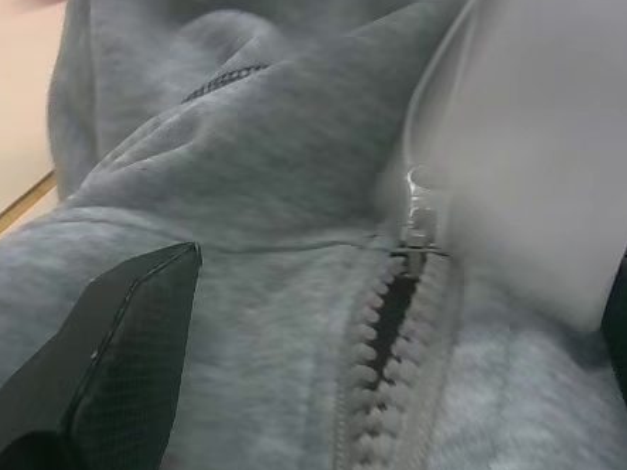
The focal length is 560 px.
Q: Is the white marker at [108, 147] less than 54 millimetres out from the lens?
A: No white marker in view, so I can't say.
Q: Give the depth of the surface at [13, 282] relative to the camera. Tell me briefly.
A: Roughly 88 millimetres from the viewpoint.
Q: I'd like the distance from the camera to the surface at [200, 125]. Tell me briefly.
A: Around 112 millimetres.
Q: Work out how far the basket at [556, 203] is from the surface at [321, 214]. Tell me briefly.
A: I can't see the basket here.
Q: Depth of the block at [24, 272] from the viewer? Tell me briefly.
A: I can't spot any block.
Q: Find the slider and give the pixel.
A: [421, 218]
